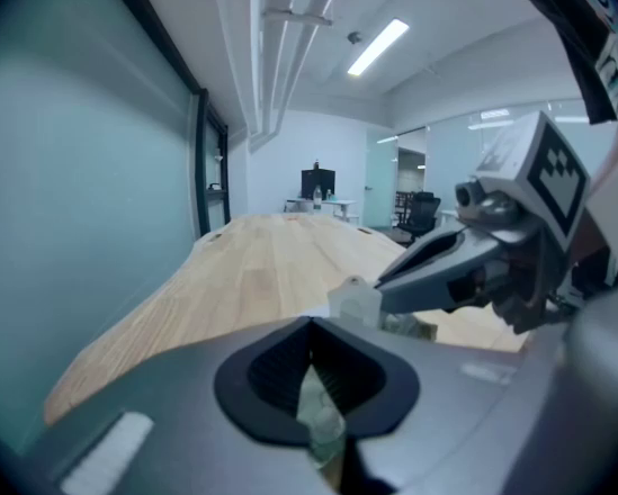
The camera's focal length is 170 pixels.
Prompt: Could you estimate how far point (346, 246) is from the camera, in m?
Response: Point (346, 246) sits about 0.579 meters away.

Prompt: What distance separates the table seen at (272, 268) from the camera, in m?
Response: Roughly 0.415 meters.

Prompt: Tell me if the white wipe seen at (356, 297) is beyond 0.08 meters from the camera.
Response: Yes

